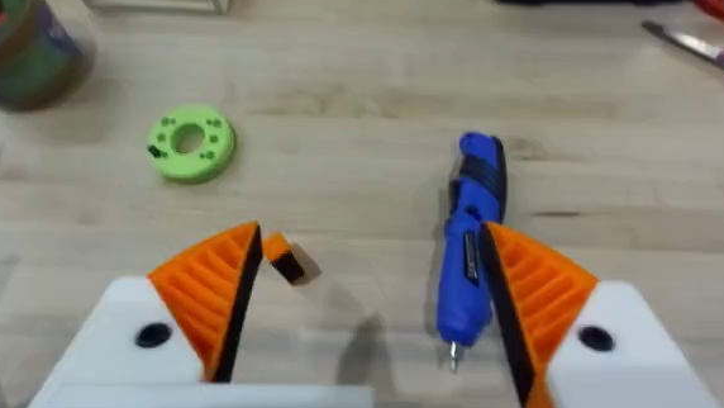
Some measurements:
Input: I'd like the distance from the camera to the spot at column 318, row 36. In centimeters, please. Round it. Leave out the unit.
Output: 56
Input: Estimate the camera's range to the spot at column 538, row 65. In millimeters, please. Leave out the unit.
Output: 527
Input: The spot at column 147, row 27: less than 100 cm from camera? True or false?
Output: true
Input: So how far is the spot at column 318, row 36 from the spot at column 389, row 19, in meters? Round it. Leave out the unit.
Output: 0.09
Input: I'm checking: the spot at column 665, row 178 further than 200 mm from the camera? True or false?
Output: true
